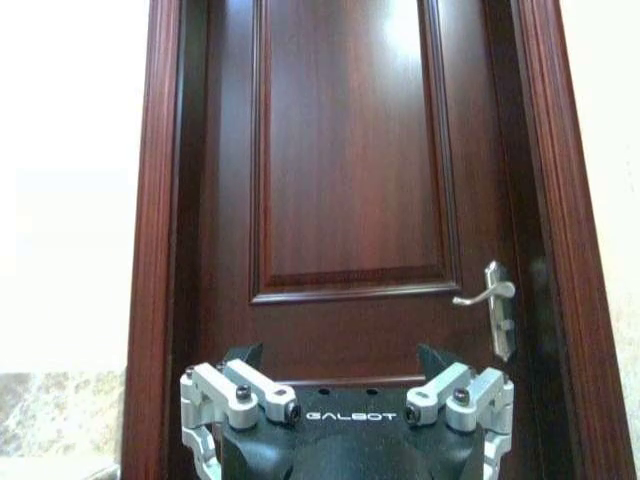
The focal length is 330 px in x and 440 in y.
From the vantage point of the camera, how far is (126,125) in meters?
0.680

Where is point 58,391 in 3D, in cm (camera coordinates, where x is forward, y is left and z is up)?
(57.6, 47.2, -20.0)

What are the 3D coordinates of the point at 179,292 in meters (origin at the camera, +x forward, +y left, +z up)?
(0.624, 0.277, -0.072)

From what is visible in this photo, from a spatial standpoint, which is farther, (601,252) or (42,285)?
(42,285)

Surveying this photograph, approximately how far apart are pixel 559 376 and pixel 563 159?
0.281m

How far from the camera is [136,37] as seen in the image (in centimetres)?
72.0

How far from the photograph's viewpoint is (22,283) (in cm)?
63.3

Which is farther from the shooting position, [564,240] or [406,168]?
[406,168]

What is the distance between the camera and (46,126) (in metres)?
0.700

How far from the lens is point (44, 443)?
56.0 centimetres

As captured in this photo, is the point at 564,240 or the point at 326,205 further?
the point at 326,205

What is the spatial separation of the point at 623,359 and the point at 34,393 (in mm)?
996

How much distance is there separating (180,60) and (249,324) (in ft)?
1.456

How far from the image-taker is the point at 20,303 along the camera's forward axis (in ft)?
2.048

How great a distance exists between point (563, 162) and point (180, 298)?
0.725 meters

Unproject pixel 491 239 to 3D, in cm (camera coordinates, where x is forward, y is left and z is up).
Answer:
(65.7, -34.1, 0.4)

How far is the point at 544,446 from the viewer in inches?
22.42

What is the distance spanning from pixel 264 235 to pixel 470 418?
621mm

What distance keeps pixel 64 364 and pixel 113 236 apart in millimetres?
191

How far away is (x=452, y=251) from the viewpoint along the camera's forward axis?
2.173 feet

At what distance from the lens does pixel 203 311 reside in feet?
2.263
